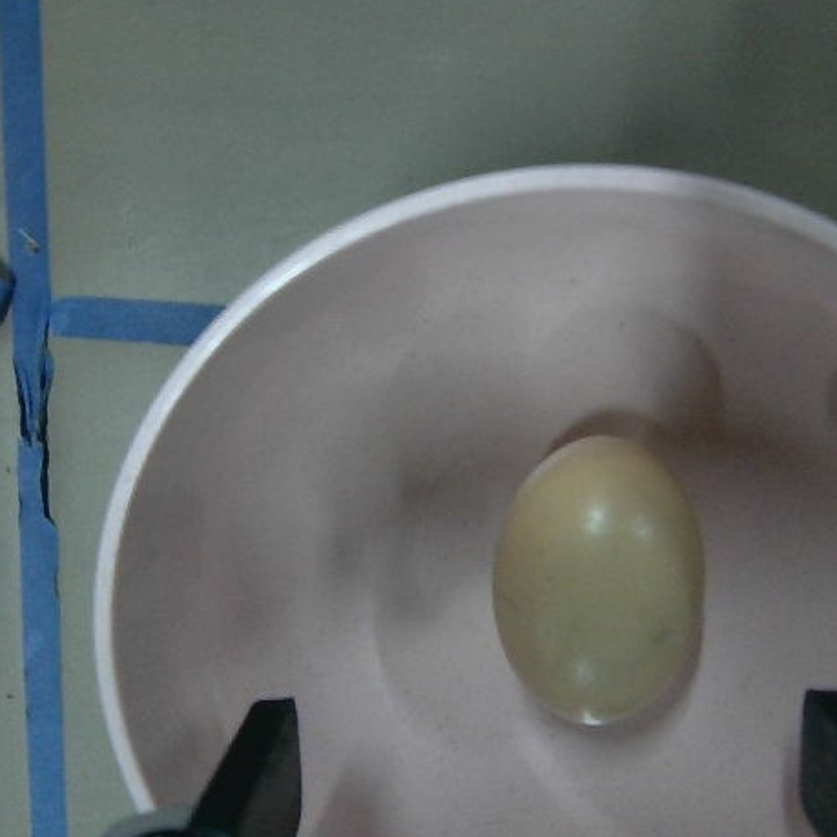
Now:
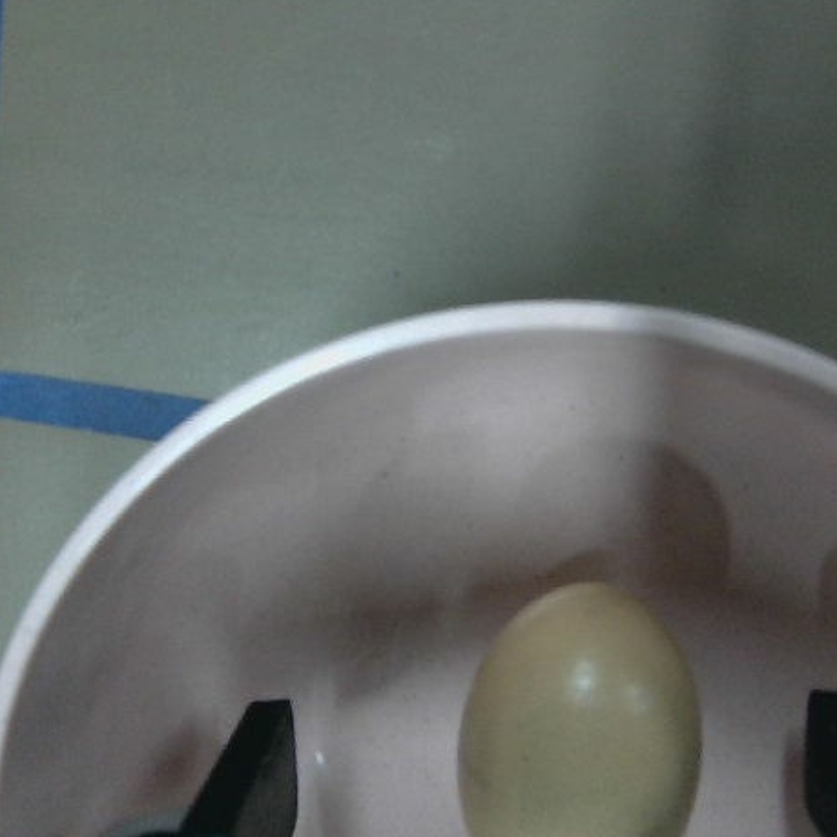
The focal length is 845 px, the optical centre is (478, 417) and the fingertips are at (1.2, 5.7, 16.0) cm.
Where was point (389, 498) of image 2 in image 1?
[417, 375]
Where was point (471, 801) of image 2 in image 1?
[505, 624]
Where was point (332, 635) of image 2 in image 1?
[378, 503]
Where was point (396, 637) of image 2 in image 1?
[433, 502]
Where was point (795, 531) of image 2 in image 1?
[783, 379]
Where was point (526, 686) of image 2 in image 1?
[547, 522]
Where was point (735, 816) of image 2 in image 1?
[742, 637]
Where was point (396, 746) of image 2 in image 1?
[442, 599]
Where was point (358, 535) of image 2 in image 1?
[392, 410]
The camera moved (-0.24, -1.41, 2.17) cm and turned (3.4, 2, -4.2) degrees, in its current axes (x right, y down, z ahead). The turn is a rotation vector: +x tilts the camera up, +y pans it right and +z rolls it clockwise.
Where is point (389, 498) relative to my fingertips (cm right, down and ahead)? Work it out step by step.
Match in image 1: (417, 375)
Lens distortion: small
Without the rotation = (417, 375) rotated by (-3.4, -2, 4.2) degrees = (389, 420)
Disparity in y = 420 - 498 = -78 px
Pixels from centre = 420 - 417 = 3 px
Depth = (focal length * move down - pixels from centre * move ahead) / disparity = (845 * (-1.41) - 3 * 2.17) / (-78) = (-1191.45 - 6.51) / (-78) = -1197.96 / (-78) = 15.4 cm
Right of the camera = (x - centre x) * depth / focal length = (389 - 478) * 15.4 / 845 = -1.6 cm
Down from the camera = (y - centre y) * depth / focal length = (498 - 417) * 15.4 / 845 = 1.5 cm
From the fingertips = (right, down, depth) - fingertips = (-1.6, 1.5, 15.4) - (1.2, 5.7, 16.0) = (-2.8, -4.2, -0.6) cm
If I closed now, would that point be between the fingertips? no
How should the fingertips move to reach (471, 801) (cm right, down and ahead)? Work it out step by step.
Match in image 1: (505, 624)
Lens distortion: small
Without the rotation = (505, 624) rotated by (-3.4, -2, 4.2) degrees = (458, 678)
Disparity in y = 678 - 801 = -123 px
Pixels from centre = 678 - 417 = 261 px
Depth = (focal length * move down - pixels from centre * move ahead) / disparity = (845 * (-1.41) - 261 * 2.17) / (-123) = (-1191.45 - 566.37) / (-123) = -1757.82 / (-123) = 14.3 cm
Right of the camera = (x - centre x) * depth / focal length = (471 - 478) * 14.3 / 845 = -0.1 cm
Down from the camera = (y - centre y) * depth / focal length = (801 - 417) * 14.3 / 845 = 6.5 cm
From the fingertips = (right, down, depth) - fingertips = (-0.1, 6.5, 14.3) - (1.2, 5.7, 16.0) = (-1.3, 0.8, -1.7) cm
If I closed now, would that point be between the fingertips? yes
